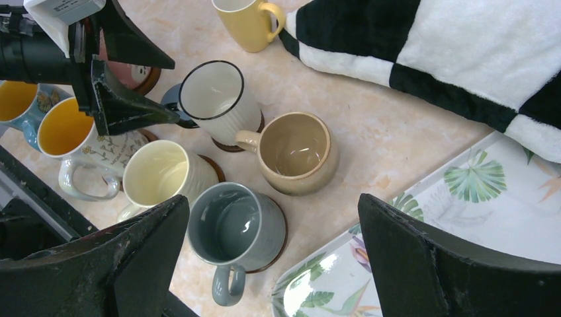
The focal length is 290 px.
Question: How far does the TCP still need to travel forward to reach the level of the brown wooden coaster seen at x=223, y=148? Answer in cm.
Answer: 22.2 centimetres along the approach axis.

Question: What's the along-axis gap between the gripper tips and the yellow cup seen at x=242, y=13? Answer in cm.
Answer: 34.7 centimetres.

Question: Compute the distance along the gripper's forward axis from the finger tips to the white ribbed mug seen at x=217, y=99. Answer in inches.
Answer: 10.2 inches.

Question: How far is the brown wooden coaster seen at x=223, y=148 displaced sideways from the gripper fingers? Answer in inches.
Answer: I'd say 3.3 inches to the left.

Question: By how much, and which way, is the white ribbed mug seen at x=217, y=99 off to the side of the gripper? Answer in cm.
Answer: Something like 8.8 centimetres to the left.

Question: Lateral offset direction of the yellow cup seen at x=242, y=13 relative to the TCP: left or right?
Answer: Left, judging by the image.

